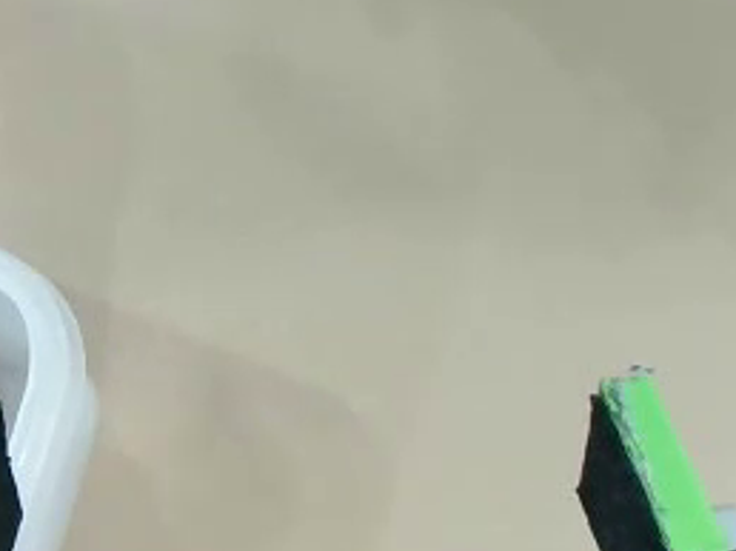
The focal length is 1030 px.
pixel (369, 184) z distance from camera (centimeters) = 40.8
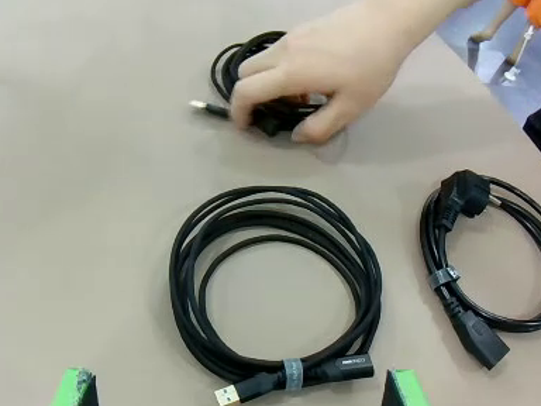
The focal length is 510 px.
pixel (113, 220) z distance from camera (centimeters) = 37.5
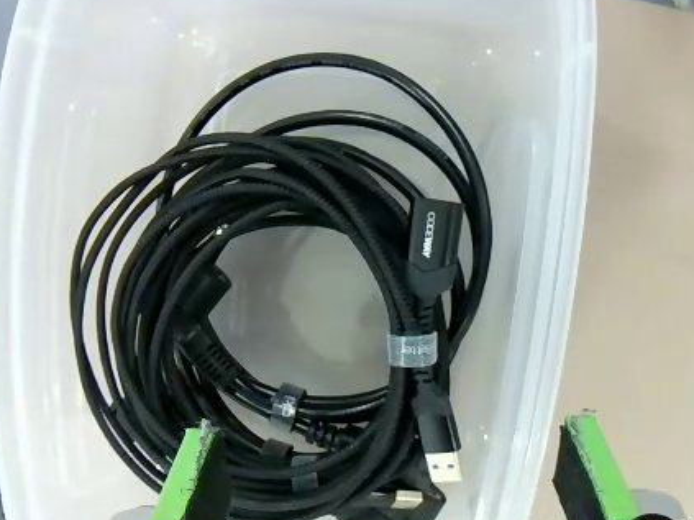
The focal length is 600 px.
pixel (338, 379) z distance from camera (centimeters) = 29.4
